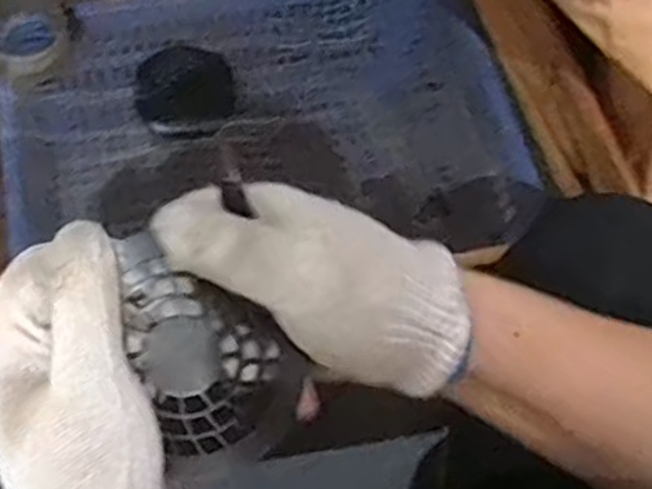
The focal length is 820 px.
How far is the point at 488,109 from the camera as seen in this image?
83.7 cm

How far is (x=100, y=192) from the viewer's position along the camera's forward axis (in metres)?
0.77

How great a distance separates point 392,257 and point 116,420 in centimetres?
12.9

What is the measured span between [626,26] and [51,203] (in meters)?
0.50

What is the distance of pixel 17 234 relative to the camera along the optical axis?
71.2 centimetres

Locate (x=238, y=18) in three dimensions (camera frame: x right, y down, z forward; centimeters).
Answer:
(-9.6, -23.9, 85.6)

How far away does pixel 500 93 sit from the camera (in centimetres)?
83.8

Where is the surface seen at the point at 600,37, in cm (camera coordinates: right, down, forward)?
(19.7, -15.7, 66.6)

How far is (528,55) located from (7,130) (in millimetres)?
492

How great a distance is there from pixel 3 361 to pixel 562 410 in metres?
0.23

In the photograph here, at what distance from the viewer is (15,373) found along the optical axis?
0.29m

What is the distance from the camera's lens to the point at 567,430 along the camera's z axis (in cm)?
37.4

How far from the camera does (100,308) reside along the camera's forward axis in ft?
0.96

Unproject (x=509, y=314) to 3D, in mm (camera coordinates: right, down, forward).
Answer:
(72, 28, 368)

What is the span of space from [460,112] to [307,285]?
55.8 centimetres

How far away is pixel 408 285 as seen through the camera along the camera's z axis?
1.127ft

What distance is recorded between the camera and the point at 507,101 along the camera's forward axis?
0.83m

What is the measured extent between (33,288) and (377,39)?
652mm
